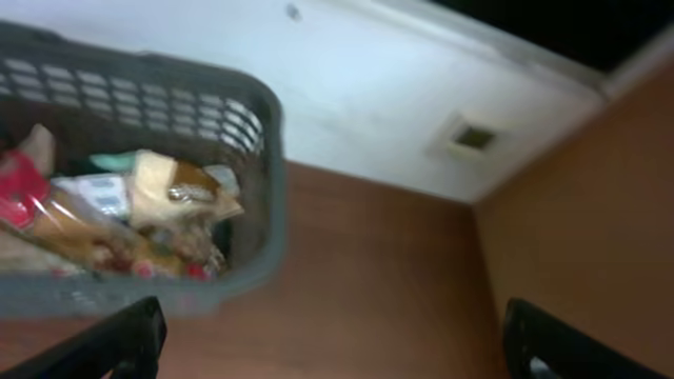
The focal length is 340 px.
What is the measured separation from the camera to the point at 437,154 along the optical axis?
731mm

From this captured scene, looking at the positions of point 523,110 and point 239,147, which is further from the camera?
point 523,110

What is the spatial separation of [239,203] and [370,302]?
32.4cm

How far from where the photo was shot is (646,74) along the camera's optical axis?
0.58 metres

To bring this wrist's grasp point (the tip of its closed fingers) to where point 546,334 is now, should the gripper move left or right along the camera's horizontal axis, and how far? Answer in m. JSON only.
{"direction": "right", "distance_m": 0.047}

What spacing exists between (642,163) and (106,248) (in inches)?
31.45

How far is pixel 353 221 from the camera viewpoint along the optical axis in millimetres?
748

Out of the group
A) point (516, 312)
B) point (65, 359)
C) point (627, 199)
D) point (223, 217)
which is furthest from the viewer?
point (627, 199)

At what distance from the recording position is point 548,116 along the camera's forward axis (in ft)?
2.08

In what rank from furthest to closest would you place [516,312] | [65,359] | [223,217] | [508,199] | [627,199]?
[508,199] → [627,199] → [223,217] → [516,312] → [65,359]

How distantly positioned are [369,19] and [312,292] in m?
0.47

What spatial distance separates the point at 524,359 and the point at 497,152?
71.1 centimetres

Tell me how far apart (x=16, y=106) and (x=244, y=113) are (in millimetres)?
293

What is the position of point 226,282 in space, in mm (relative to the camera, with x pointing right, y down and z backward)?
(-99, 86, -314)

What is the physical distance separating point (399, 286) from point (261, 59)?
0.50m

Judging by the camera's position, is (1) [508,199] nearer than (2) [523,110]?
No

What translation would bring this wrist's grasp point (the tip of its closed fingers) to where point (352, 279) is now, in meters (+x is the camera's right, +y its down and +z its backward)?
(0.036, 0.143, -0.577)

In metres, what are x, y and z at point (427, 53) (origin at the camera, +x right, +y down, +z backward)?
(0.147, -0.215, -0.537)

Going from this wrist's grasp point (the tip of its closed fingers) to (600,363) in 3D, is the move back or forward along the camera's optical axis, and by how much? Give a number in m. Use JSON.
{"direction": "back", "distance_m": 0.033}

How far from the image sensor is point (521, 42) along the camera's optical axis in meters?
0.57

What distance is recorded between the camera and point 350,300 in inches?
25.44

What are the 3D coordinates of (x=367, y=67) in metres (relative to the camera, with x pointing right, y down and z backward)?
(0.054, -0.200, -0.563)

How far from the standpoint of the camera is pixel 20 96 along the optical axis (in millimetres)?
436

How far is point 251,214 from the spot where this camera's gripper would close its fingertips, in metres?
0.38

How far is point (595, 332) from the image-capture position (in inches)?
22.34

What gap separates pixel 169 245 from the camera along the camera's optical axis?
0.46 metres

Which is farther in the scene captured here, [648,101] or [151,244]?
[648,101]
